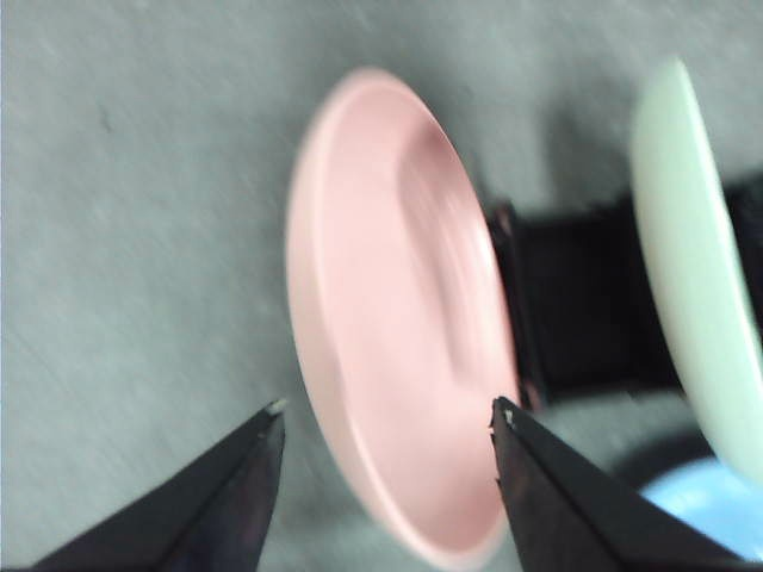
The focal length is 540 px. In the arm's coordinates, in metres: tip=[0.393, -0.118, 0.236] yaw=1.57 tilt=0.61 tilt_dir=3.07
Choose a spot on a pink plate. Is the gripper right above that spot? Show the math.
Pink plate: pixel (394, 359)
Where the gripper would land: (376, 422)
Gap right in the picture ~ 0.007 m
Gap up in the picture ~ 0.027 m
Picture right, in the arm's axes = (cos(yaw), sin(yaw)) = (cos(1.57), sin(1.57)) = (0.001, 1.000)
Picture up, in the arm's axes = (-sin(yaw), cos(yaw)) = (-1.000, 0.001)
Move = gap right * picture right + gap up * picture up = 0.007 * (0.001, 1.000) + 0.027 * (-1.000, 0.001) = (-0.027, 0.007) m
Goal = tip + move = (0.393, -0.118) + (-0.027, 0.007) = (0.366, -0.111) m
Distance to move = sqrt((-0.027)**2 + 0.007**2) = 0.028 m
Lined up (within 0.02 m)? 0.028 >= 0.02, so no
